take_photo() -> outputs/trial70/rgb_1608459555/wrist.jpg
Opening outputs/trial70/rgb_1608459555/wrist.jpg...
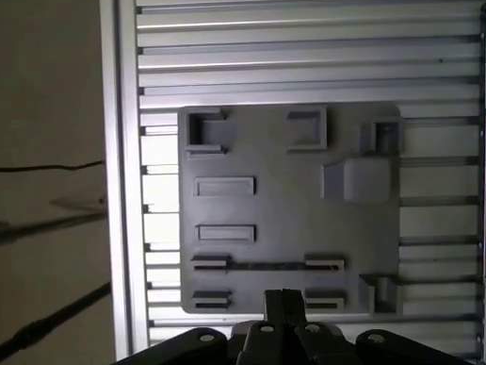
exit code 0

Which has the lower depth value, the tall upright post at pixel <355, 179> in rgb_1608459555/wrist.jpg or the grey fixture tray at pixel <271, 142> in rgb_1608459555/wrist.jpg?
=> the tall upright post
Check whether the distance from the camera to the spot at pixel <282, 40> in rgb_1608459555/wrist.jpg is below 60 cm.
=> yep
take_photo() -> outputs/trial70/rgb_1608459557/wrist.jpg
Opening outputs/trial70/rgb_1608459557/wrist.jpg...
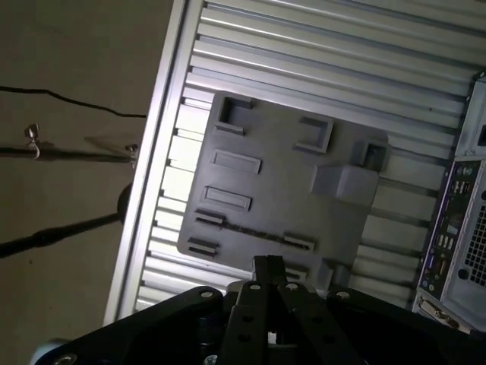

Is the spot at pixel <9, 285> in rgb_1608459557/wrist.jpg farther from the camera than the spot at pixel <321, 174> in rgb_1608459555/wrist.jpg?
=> yep
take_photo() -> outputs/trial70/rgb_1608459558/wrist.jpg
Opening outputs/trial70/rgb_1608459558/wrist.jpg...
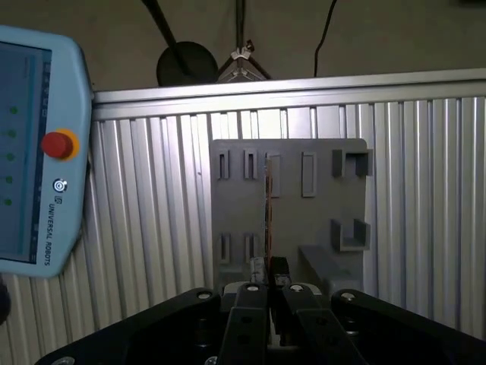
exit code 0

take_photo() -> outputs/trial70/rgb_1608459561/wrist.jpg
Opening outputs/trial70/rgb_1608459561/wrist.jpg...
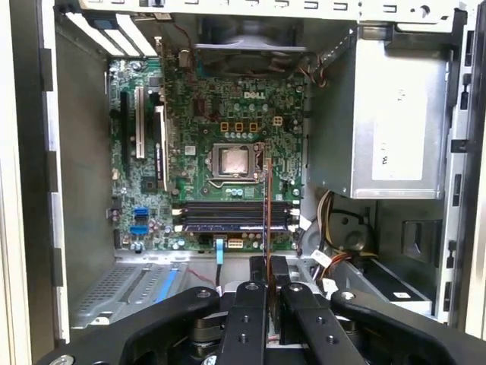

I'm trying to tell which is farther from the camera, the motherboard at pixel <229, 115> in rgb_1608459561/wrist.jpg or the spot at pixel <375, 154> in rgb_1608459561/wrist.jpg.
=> the motherboard at pixel <229, 115> in rgb_1608459561/wrist.jpg
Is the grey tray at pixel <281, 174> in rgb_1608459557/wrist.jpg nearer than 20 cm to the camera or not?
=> nope
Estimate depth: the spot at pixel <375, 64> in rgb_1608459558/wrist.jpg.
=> 113 cm
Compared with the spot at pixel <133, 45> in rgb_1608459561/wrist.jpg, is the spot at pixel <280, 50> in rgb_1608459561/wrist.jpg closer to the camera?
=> yep
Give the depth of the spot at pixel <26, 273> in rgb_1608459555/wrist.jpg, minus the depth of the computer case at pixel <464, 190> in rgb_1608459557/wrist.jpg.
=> 85 cm
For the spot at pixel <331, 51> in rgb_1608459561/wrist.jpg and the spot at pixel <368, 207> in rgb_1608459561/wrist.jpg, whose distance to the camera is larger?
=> the spot at pixel <368, 207> in rgb_1608459561/wrist.jpg
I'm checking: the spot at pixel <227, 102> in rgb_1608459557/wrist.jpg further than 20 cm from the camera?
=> yep
